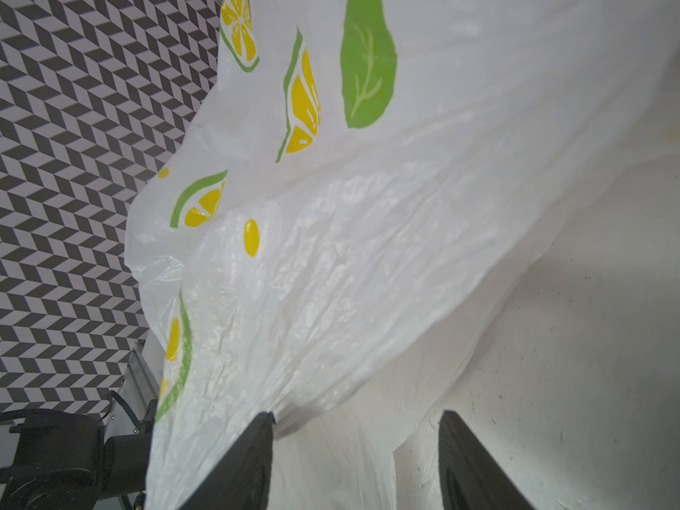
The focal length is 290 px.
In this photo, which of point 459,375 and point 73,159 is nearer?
point 459,375

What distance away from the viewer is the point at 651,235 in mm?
131

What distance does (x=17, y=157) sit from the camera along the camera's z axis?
42.6 cm

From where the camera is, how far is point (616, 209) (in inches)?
5.51

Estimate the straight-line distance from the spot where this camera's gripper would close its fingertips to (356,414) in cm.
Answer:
12.1

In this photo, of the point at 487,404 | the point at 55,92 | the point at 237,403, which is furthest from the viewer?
the point at 55,92

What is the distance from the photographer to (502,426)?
0.480ft

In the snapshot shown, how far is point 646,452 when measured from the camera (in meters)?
0.115

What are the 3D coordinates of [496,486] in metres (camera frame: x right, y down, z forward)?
(0.033, 0.046, 0.061)

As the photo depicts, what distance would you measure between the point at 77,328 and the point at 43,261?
121mm

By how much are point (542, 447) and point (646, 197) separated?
118 millimetres

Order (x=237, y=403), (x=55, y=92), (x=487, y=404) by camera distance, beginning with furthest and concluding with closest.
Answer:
(x=55, y=92)
(x=487, y=404)
(x=237, y=403)

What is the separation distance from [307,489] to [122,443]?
0.245 m

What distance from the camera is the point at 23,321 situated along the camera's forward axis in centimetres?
44.3

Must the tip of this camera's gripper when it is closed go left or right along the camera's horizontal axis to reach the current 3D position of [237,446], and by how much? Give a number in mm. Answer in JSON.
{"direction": "left", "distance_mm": 24}

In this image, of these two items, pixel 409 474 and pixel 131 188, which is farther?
pixel 131 188

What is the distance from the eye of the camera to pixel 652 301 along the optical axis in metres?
0.125

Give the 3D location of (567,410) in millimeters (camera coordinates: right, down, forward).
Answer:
(104, 67, 133)

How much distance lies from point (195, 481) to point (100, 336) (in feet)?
1.814

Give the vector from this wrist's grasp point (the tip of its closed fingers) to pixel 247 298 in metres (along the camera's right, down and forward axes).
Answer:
(-0.039, -0.033, 0.038)

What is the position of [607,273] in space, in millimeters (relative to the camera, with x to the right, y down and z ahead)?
(125, 8, 137)

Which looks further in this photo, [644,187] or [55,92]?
[55,92]

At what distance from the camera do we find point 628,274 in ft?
0.434

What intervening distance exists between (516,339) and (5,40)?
0.729 m

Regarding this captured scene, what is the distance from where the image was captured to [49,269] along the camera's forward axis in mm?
459

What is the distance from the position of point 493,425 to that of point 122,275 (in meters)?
0.629

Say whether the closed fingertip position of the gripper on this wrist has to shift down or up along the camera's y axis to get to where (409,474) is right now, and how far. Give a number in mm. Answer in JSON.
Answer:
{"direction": "down", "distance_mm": 70}
